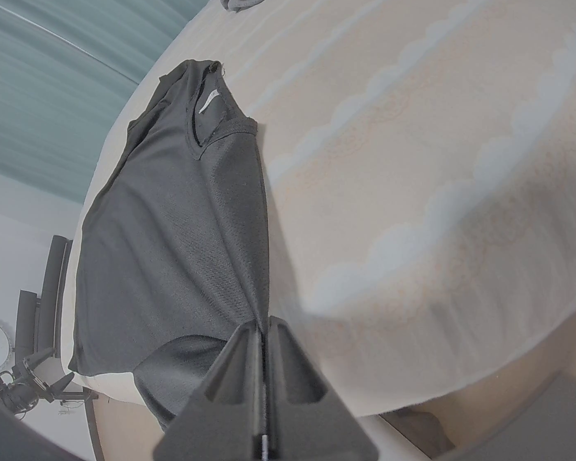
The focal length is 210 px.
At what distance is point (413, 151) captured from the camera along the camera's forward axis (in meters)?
0.088

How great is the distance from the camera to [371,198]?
95mm

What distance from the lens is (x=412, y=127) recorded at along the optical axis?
3.55 inches

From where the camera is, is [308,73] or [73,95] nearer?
[308,73]

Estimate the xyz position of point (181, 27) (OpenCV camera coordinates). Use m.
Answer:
(-0.659, -1.327, 0.913)

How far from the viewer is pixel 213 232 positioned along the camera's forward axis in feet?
0.431

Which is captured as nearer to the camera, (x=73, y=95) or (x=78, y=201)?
(x=73, y=95)

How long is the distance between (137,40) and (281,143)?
1.691 meters

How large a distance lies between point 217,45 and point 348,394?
0.455m

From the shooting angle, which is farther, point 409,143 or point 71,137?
point 71,137

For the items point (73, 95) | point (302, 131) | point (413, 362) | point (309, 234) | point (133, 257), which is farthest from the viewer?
point (73, 95)

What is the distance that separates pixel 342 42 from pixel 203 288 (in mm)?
205

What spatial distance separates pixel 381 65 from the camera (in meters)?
0.106

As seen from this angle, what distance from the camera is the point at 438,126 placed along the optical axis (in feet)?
0.272

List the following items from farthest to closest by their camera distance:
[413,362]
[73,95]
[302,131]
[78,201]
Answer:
[78,201] > [73,95] > [302,131] > [413,362]

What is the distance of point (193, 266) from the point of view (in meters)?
0.134

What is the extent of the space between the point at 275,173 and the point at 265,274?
0.200 feet

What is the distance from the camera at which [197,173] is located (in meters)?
0.161

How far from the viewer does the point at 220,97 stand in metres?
0.185

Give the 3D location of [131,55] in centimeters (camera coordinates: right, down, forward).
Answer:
(-103.6, -119.1, 92.0)

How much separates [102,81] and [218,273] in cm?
188.7

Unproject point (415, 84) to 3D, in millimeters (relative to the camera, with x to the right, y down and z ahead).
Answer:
(72, -76, 92)

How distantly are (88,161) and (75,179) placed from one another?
12.96 inches
